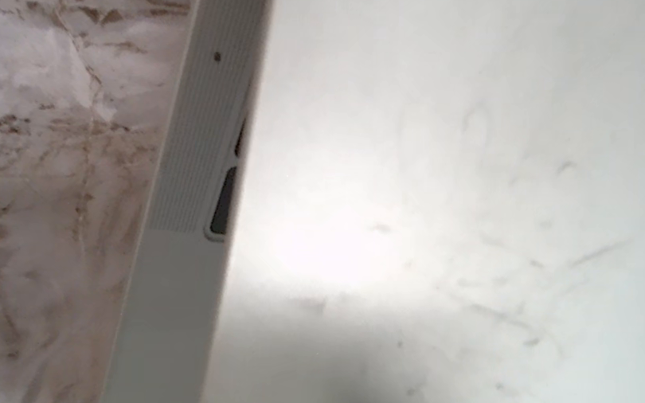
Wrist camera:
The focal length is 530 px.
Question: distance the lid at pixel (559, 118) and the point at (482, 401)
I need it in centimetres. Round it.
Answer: 4 centimetres

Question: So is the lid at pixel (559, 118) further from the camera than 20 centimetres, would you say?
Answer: no

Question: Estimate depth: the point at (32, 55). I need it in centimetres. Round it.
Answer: 17 centimetres

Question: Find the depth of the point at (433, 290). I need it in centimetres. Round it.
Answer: 8 centimetres

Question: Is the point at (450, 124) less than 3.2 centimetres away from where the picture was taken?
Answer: no

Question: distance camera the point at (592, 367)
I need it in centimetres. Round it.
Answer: 10 centimetres

